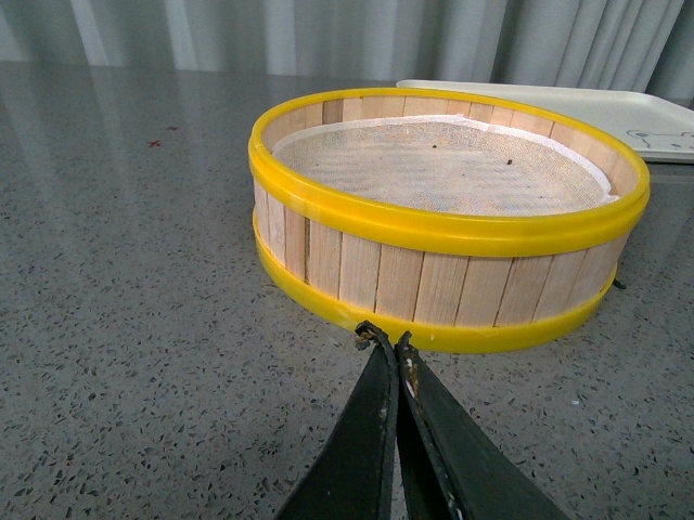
camera range to pixel (x=306, y=222): 0.19 meters
camera range gap pixel (x=225, y=233) over pixel (x=208, y=429): 0.12 meters
pixel (x=277, y=285) distance from lens: 0.23 meters
nearer of pixel (x=200, y=496) and pixel (x=334, y=18): pixel (x=200, y=496)
